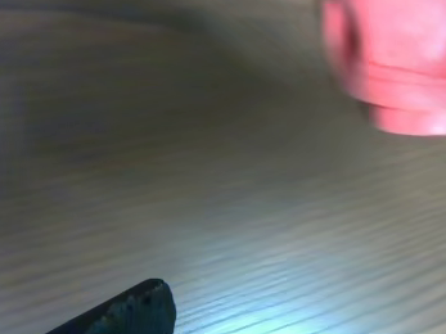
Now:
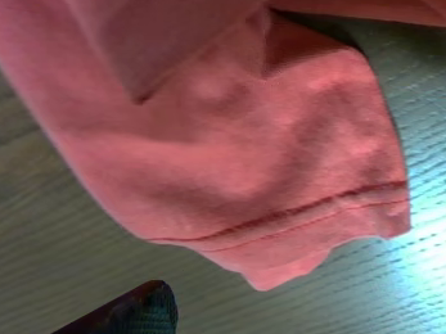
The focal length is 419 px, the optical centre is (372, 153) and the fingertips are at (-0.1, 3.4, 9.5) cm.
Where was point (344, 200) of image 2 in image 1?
out of view
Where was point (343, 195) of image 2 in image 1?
out of view
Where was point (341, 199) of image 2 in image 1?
out of view
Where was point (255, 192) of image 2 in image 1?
[436, 58]
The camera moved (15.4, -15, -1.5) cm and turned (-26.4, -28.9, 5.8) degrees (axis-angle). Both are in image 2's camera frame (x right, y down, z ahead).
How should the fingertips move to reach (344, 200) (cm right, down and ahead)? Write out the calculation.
In image 1: out of view, so can't triangulate
Depth by eye: about 14.9 cm
Right of the camera = (x - centre x) * depth / focal length = (344 - 372) * 14.9 / 419 = -1.0 cm
Down from the camera = (y - centre y) * depth / focal length = (200 - 153) * 14.9 / 419 = 1.7 cm
From the fingertips = (right, down, depth) - fingertips = (-1.0, 1.7, 14.9) - (-0.1, 3.4, 9.5) = (-0.9, -1.7, 5.4) cm
Is that point where the fingertips would close? no
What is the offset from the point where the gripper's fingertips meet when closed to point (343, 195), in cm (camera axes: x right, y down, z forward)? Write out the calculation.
In image 1: out of view, so can't triangulate
Depth by eye: about 14.9 cm
Right of the camera = (x - centre x) * depth / focal length = (343 - 372) * 14.9 / 419 = -1.0 cm
Down from the camera = (y - centre y) * depth / focal length = (195 - 153) * 14.9 / 419 = 1.5 cm
From the fingertips = (right, down, depth) - fingertips = (-1.0, 1.5, 14.9) - (-0.1, 3.4, 9.5) = (-0.9, -1.9, 5.4) cm
Is that point where the fingertips would close? no
